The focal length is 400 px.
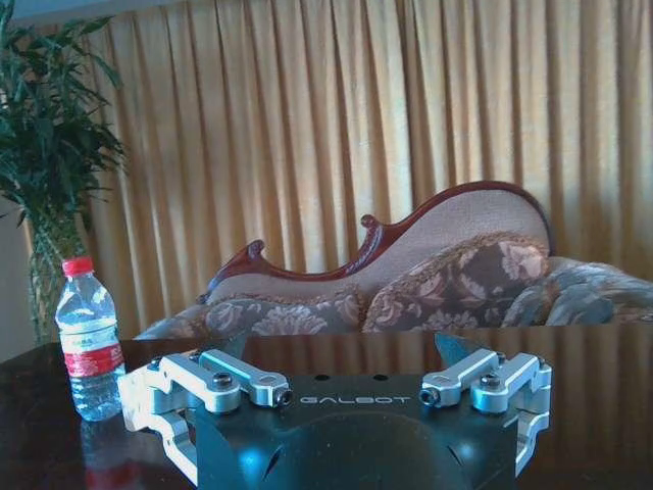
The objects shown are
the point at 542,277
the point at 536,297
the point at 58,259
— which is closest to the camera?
the point at 536,297

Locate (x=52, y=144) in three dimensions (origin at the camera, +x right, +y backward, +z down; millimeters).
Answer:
(-1279, -1878, -489)

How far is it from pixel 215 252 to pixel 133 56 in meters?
1.353

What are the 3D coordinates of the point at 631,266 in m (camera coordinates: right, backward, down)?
(1.744, -2.237, 0.110)

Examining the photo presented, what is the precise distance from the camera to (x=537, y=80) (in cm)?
221.5

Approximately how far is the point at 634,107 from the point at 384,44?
1.408 m

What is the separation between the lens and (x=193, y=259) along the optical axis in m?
2.658

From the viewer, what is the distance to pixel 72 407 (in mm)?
546

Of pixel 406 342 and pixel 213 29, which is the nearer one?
pixel 406 342

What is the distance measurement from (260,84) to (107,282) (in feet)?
5.499

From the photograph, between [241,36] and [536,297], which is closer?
[536,297]

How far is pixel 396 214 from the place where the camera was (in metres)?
2.368

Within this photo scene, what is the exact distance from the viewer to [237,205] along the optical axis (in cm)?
256.0

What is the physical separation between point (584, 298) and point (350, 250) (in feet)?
4.982

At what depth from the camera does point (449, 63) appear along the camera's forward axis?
2278 mm

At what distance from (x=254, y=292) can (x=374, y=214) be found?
36.09 inches

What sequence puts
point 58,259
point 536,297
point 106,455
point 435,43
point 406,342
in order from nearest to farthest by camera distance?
1. point 106,455
2. point 406,342
3. point 536,297
4. point 58,259
5. point 435,43

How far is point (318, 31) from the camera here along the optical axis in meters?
2.338

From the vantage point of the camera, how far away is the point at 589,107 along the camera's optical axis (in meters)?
2.197

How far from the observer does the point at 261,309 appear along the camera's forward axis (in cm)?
174.1

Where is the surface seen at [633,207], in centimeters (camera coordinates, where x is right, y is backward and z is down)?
(173.9, -221.7, -22.3)

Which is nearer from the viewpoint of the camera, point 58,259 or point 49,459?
point 49,459

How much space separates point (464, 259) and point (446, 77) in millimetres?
1261
